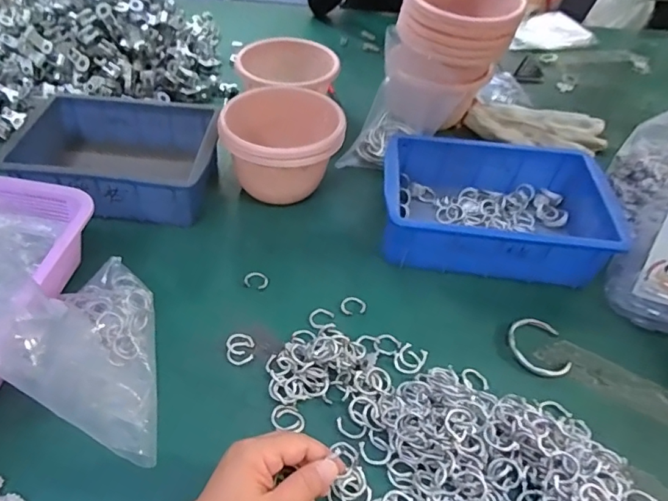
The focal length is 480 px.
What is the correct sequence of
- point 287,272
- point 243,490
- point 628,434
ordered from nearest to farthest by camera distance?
point 243,490
point 628,434
point 287,272

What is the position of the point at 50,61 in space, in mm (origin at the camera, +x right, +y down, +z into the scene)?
(-440, -291, 725)

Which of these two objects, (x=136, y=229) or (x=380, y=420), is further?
(x=136, y=229)

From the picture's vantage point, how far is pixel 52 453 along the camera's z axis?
1.167 ft

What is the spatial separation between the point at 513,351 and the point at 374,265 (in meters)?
0.170

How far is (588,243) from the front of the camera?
1.789ft

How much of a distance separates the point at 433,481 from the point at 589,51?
931 millimetres

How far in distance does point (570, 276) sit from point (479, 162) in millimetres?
184

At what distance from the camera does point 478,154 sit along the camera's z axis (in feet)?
2.174

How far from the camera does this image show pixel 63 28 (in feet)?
2.365

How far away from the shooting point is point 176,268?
1.730 ft

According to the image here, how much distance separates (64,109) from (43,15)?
0.223 metres

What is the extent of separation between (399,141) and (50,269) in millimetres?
436

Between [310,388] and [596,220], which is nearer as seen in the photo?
[310,388]

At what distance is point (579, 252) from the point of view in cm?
54.5

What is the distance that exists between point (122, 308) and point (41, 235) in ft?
0.389

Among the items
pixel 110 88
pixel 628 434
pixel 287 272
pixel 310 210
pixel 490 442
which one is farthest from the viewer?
pixel 110 88

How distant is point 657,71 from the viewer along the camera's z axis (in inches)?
39.27

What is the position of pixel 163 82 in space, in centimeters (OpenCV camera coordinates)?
(-27.8, -26.6, 77.6)

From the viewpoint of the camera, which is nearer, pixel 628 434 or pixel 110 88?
pixel 628 434

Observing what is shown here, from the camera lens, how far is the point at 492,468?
1.303ft

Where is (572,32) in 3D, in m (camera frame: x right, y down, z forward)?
(0.435, -0.402, 1.054)

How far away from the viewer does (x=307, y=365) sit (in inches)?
17.60
